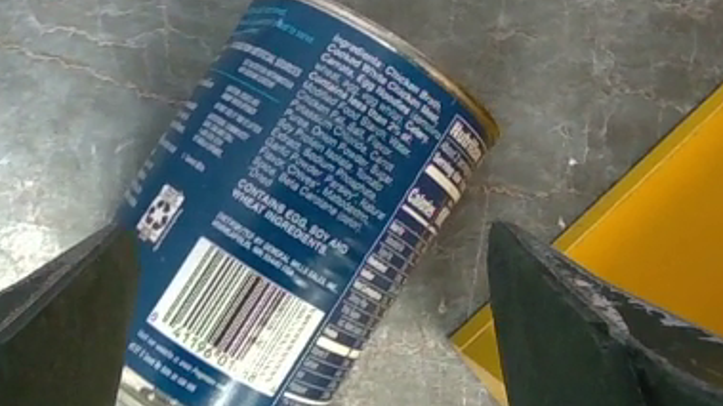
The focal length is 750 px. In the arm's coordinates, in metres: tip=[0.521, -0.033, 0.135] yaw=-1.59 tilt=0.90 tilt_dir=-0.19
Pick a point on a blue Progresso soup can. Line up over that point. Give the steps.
Blue Progresso soup can: pixel (315, 162)
Going straight down, the gripper lands at: (280, 217)
Offset right in the picture ≈ 0.009 m
Offset up in the picture ≈ 0.013 m
Picture right, in the arm's axes = (cos(yaw), sin(yaw)) = (cos(-1.59), sin(-1.59)) = (-0.019, -1.000)
Picture up, in the arm's axes = (-sin(yaw), cos(yaw)) = (1.000, -0.019)
Move = offset right × picture right + offset up × picture up = 0.009 × (-0.019, -1.000) + 0.013 × (1.000, -0.019) = (0.013, -0.009) m
Target = tip + move = (0.521, -0.033) + (0.013, -0.009) = (0.534, -0.042) m
Distance to move = √(0.013² + (-0.009)²) = 0.016 m
Already lined up (within 0.02 m)? 0.016 < 0.02, so yes
